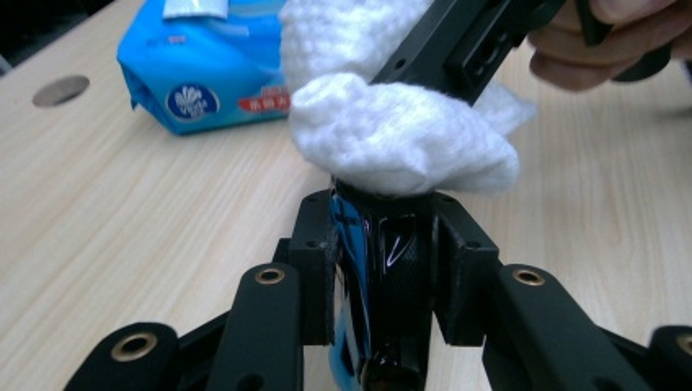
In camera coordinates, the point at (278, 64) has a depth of 23.5 centimetres.
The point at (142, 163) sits 25.7 centimetres from the camera.
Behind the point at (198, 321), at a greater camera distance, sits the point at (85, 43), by 20.0 centimetres.
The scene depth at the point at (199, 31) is 23.9 centimetres.
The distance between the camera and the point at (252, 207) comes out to 22.4 centimetres.
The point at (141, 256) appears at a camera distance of 20.8 centimetres.
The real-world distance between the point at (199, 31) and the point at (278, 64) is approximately 5.9 centimetres.
